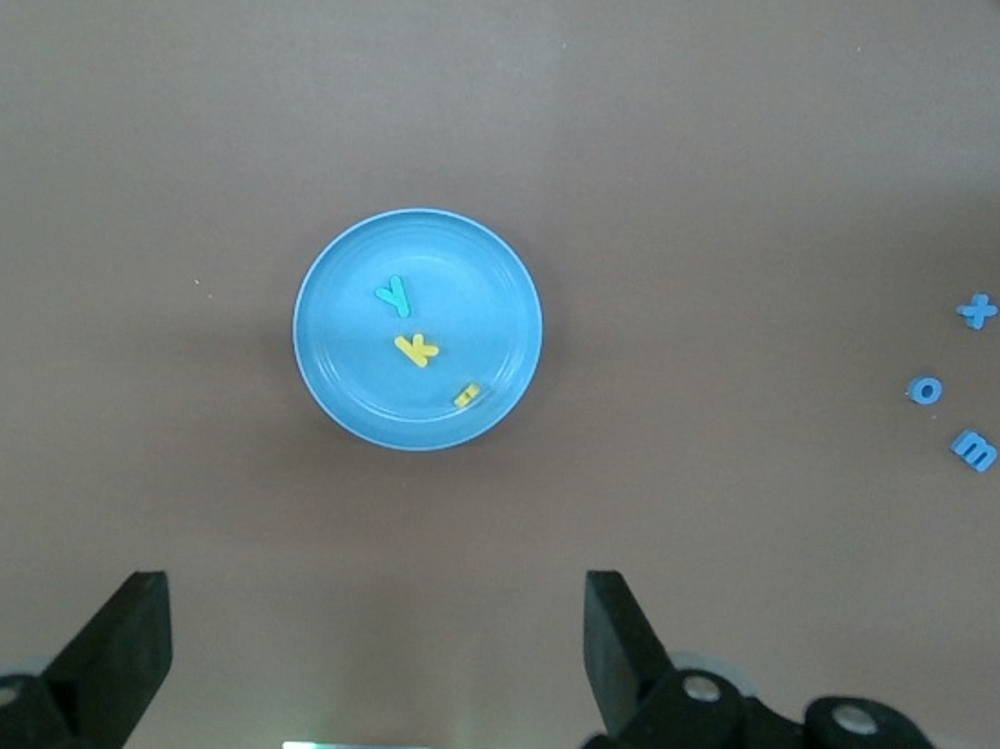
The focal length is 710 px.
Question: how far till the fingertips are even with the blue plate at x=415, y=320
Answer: 16.5 in.

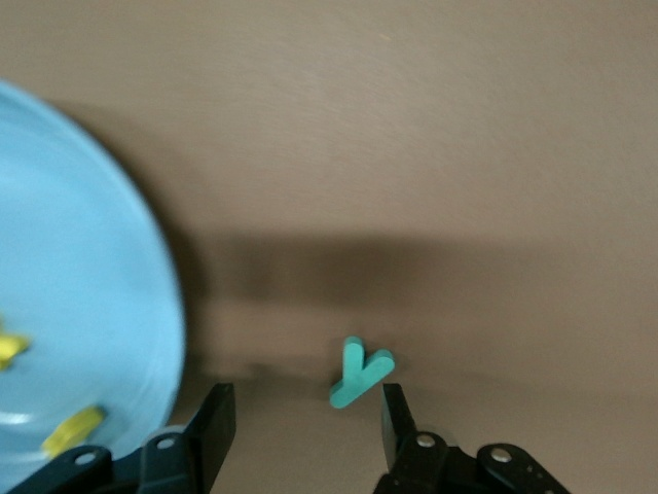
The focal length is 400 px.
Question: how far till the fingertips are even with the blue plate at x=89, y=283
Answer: 0.6 in.

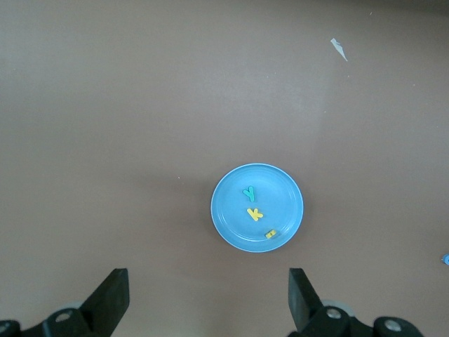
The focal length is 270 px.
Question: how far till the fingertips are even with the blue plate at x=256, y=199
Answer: 17.1 in.

